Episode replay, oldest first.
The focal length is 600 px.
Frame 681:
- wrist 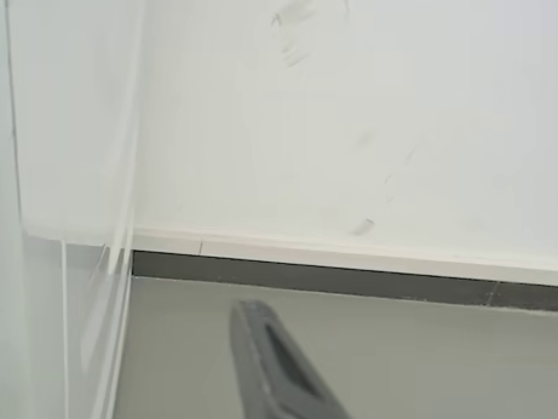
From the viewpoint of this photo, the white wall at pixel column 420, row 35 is 75 cm away.
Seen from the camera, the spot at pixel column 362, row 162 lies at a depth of 81 cm.
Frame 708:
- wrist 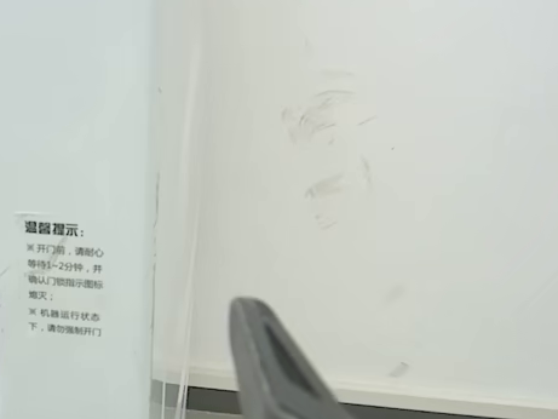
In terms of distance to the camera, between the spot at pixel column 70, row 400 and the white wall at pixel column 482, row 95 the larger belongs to the white wall at pixel column 482, row 95.
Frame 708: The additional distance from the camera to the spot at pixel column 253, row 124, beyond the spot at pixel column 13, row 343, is 59 cm.
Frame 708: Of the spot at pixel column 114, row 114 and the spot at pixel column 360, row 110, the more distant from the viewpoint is the spot at pixel column 360, row 110.
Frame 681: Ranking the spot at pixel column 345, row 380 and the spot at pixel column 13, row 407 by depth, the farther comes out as the spot at pixel column 345, row 380.
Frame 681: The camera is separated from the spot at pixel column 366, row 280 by 88 cm.
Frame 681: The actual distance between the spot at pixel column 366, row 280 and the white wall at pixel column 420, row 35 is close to 32 cm.
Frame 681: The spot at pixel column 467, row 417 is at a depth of 72 cm.
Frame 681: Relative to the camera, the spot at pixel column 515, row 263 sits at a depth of 89 cm.
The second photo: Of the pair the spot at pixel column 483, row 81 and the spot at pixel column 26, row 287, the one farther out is the spot at pixel column 483, row 81.
